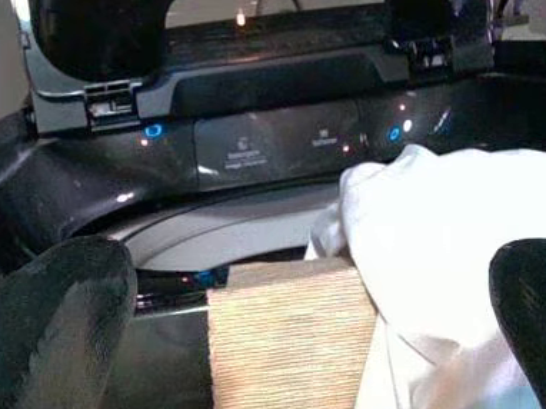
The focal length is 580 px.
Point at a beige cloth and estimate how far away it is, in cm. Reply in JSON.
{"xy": [290, 323], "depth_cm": 20.5}
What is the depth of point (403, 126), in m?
0.616
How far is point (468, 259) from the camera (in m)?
0.197
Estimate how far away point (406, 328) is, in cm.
19.8
